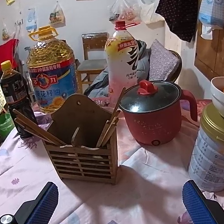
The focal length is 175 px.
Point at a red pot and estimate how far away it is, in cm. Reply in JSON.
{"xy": [154, 113], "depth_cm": 39.1}
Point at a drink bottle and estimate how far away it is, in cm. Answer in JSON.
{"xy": [121, 59], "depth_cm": 47.9}
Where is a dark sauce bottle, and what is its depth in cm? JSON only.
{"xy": [16, 102], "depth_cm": 46.7}
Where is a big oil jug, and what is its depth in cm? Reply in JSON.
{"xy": [51, 73], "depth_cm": 49.2}
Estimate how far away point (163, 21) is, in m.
1.976
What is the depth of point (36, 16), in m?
1.921
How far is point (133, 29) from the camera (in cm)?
209.4
